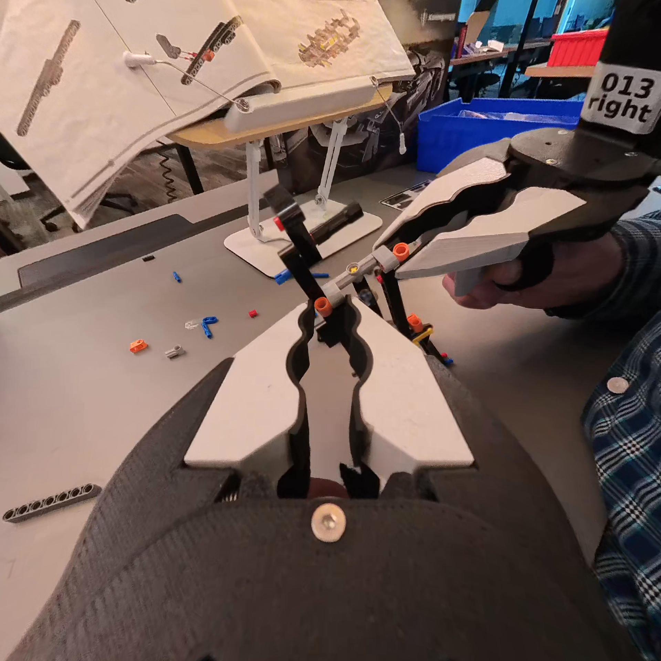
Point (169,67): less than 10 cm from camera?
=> No
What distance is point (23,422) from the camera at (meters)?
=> Around 0.243 m
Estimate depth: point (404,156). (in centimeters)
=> Around 65.0 cm
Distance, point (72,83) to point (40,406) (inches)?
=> Around 11.0 in
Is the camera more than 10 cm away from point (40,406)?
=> Yes
